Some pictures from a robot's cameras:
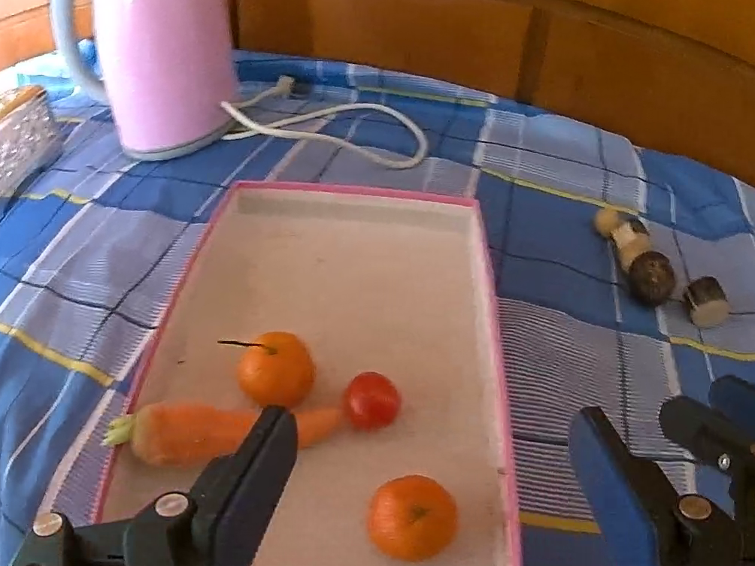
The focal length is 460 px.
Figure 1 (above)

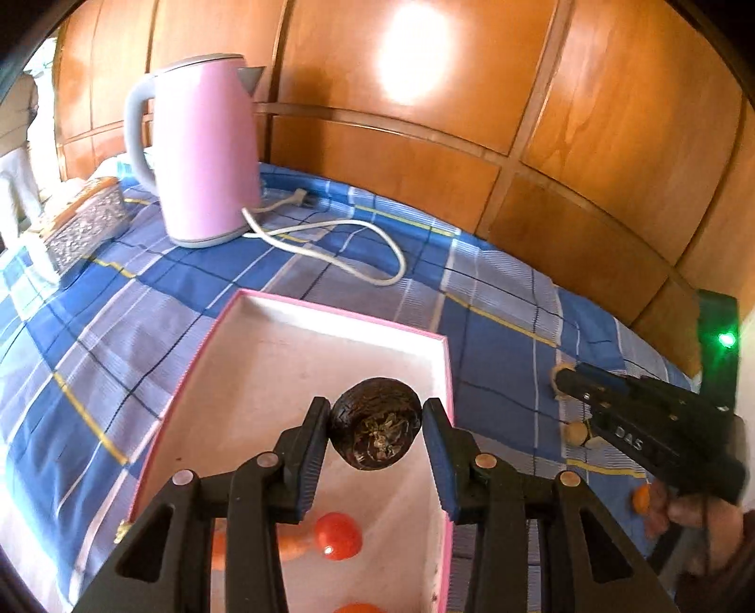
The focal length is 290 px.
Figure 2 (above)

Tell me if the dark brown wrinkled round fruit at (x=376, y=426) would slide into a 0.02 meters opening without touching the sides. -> no
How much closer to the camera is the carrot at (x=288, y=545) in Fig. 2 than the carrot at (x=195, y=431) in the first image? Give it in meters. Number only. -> 0.055
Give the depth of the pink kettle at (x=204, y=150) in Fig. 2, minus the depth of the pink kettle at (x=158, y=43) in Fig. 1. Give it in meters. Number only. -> -0.093
